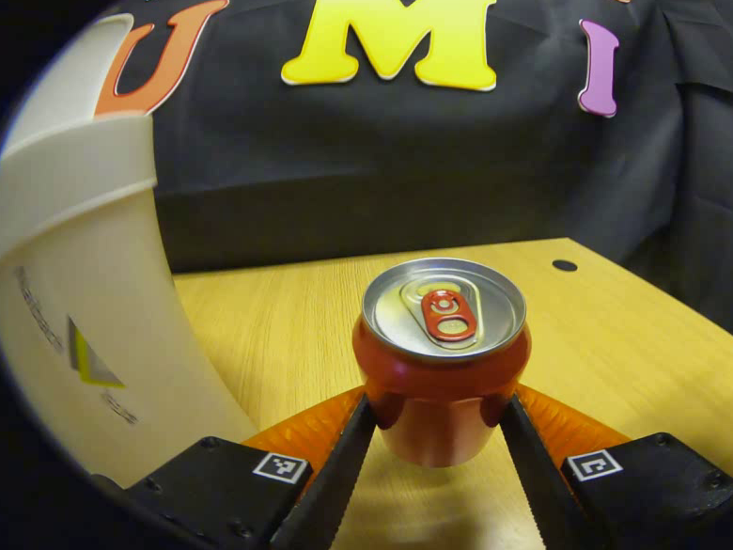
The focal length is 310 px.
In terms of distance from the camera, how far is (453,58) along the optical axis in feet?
1.160

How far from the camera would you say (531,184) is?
0.495 m

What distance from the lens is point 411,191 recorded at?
483mm

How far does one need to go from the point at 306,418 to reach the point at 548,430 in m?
0.098

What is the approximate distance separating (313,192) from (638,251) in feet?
2.723

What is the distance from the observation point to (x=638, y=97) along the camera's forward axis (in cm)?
35.1

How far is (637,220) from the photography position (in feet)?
1.713

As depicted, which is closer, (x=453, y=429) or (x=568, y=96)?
(x=453, y=429)

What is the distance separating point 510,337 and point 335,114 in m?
0.440

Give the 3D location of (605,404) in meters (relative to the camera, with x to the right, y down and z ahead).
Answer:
(0.240, 0.165, 0.215)

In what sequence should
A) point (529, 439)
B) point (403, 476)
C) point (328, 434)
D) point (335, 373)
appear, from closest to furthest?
point (529, 439) → point (328, 434) → point (403, 476) → point (335, 373)

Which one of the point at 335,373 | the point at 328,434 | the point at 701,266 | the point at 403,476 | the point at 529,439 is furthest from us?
the point at 701,266

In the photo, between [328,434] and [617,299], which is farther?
[617,299]

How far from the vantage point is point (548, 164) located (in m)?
0.471

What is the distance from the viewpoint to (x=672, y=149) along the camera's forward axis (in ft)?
1.255

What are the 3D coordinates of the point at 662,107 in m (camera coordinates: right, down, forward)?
(0.670, -0.477, 0.337)

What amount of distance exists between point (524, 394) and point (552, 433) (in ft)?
0.110

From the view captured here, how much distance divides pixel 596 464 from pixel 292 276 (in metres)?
0.505

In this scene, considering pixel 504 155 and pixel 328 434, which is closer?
pixel 328 434

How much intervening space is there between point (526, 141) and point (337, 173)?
34.3cm

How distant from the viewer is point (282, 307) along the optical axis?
0.437 metres

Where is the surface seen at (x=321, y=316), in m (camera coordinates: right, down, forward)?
(-0.064, 0.065, 0.415)

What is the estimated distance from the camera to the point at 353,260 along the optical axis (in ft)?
1.792
